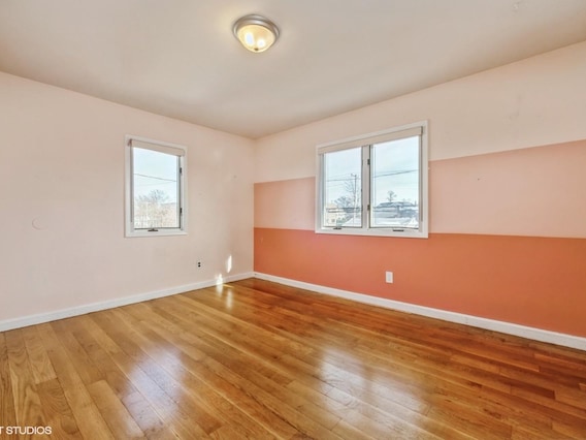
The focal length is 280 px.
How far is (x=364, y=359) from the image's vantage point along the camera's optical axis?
2202 mm

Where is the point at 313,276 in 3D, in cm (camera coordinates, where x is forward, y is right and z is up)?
(427, 31, -87)

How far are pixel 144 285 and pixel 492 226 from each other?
4.20 m

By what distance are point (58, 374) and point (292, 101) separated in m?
3.44

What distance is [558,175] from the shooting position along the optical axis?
7.92ft

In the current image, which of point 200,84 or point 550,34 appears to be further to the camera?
point 200,84

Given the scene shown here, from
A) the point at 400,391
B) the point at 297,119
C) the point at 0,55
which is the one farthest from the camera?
the point at 297,119

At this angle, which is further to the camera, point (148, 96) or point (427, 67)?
point (148, 96)

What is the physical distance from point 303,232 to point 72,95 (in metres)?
3.35

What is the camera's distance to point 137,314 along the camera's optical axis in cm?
324

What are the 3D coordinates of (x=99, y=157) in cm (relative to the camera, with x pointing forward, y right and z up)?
(337, -233, 75)

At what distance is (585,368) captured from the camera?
2.04 m

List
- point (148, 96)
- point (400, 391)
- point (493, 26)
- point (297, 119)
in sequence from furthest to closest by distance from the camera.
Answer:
1. point (297, 119)
2. point (148, 96)
3. point (493, 26)
4. point (400, 391)

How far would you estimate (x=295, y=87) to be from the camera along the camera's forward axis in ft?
10.2

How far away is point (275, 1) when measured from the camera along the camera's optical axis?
1890 mm

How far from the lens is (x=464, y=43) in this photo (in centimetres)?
233

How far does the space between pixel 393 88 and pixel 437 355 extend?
8.95ft

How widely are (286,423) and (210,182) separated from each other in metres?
3.71

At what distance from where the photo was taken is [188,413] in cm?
162

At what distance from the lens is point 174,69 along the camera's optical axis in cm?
276

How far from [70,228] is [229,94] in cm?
237

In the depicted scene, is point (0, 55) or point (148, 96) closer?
point (0, 55)

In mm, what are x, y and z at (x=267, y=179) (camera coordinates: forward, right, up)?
(4975, -449, 727)
